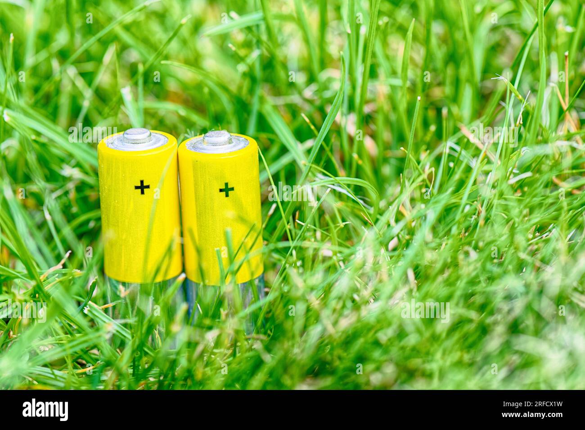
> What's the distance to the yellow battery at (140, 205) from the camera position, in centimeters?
approx. 18 centimeters
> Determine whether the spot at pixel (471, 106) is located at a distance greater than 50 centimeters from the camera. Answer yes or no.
no
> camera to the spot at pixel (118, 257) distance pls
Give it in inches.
approx. 7 inches
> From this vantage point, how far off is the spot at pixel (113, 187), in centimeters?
approx. 18 centimeters
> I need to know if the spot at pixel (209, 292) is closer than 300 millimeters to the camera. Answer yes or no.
yes
